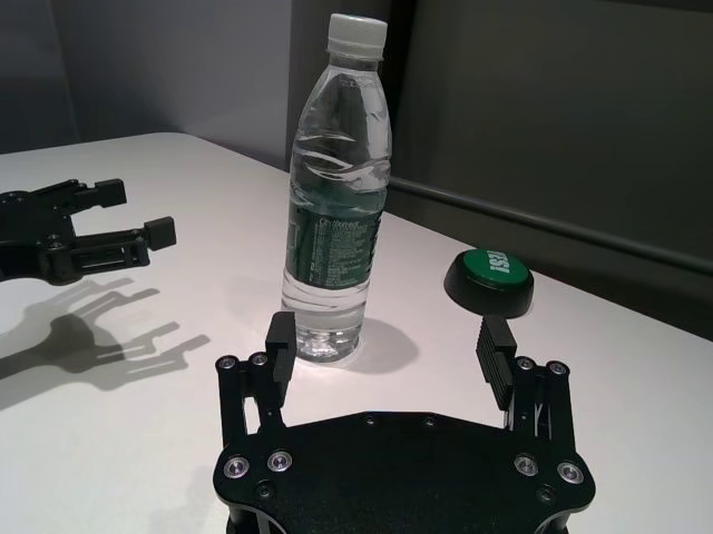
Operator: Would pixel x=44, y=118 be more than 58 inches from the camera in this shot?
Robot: no
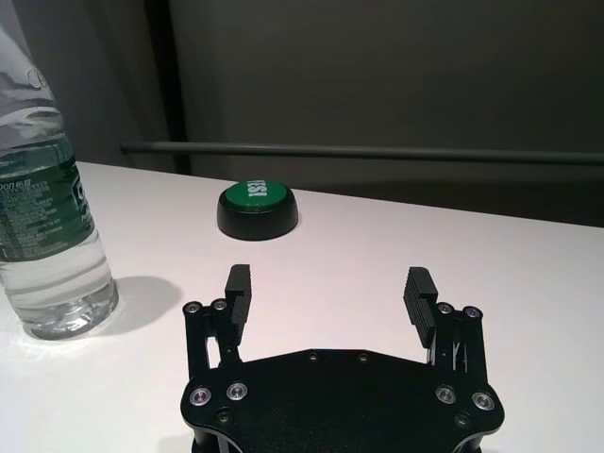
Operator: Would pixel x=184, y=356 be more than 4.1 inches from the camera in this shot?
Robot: yes
